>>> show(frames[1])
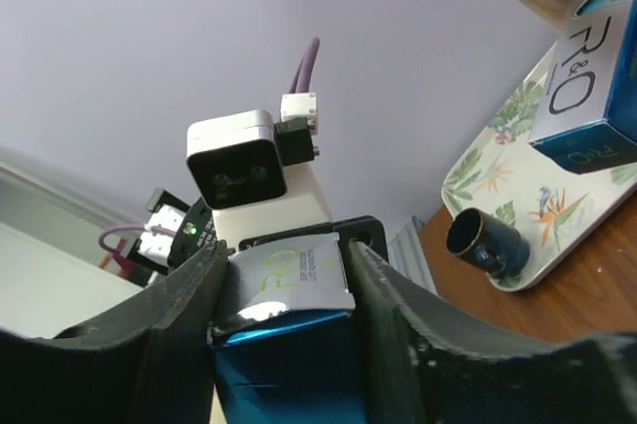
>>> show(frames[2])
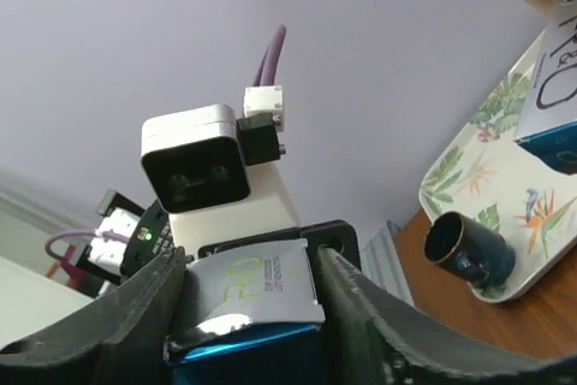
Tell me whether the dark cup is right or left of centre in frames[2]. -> right
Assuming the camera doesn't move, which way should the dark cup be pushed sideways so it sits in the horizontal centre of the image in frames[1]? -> left
